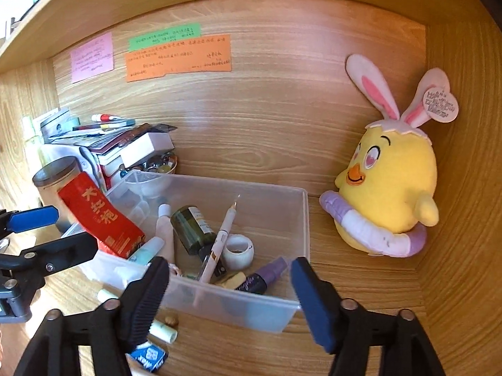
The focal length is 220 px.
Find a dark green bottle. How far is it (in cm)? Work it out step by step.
Position in the image: (192, 229)
Opposite edges: (181, 241), (207, 223)
Size in the image = √((207 - 181)² + (241 - 223)²) = 32 px
Real size ≈ 3.9 cm
Distance from the camera = focal length · real size / size in the image = 220 · 3.9 / 32 = 26.8 cm
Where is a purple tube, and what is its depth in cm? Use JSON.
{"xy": [257, 281], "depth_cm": 21.0}
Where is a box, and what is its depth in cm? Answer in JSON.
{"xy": [272, 213], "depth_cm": 28.9}
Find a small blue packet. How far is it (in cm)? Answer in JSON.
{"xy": [151, 356], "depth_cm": 16.0}
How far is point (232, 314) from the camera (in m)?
0.17
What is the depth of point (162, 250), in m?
0.26
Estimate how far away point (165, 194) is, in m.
0.32
